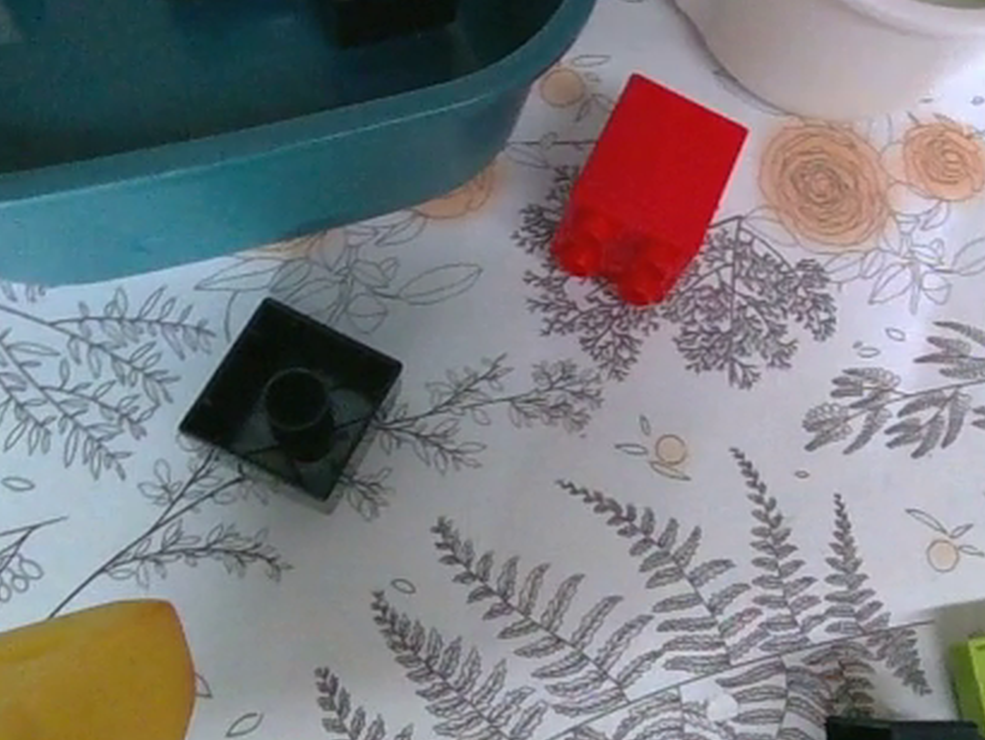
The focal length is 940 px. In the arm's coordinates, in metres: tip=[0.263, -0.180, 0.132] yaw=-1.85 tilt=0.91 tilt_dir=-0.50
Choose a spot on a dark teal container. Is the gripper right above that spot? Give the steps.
Dark teal container: at (68, 126)
Spot straight below the gripper: (504, 683)
Offset right in the picture ≈ -0.108 m
Offset up in the picture ≈ 0.119 m
Picture right, in the arm's axes = (cos(yaw), sin(yaw)) = (cos(-1.85), sin(-1.85)) = (-0.276, -0.961)
Picture up, in the arm's axes = (-sin(yaw), cos(yaw)) = (0.961, -0.276)
Move = offset right × picture right + offset up × picture up = -0.108 × (-0.276, -0.961) + 0.119 × (0.961, -0.276) = (0.144, 0.071) m
Goal = tip + move = (0.263, -0.180) + (0.144, 0.071) = (0.407, -0.109) m
Length of the move = √(0.144² + 0.071²) = 0.161 m
Lined up (within 0.02 m)? 0.161 ≥ 0.02, so no
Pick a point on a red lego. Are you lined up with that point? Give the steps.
Red lego: at (652, 186)
Spot straight below the gripper: (504, 683)
Offset right in the picture ≈ 0.024 m
Offset up in the picture ≈ 0.104 m
Picture right, in the arm's axes = (cos(yaw), sin(yaw)) = (cos(-1.85), sin(-1.85)) = (-0.276, -0.961)
Picture up, in the arm's axes = (-sin(yaw), cos(yaw)) = (0.961, -0.276)
Move = offset right × picture right + offset up × picture up = 0.024 × (-0.276, -0.961) + 0.104 × (0.961, -0.276) = (0.093, -0.052) m
Goal = tip + move = (0.263, -0.180) + (0.093, -0.052) = (0.356, -0.232) m
Length of the move = √(0.093² + (-0.052)²) = 0.107 m
Lined up (within 0.02 m)? 0.107 ≥ 0.02, so no
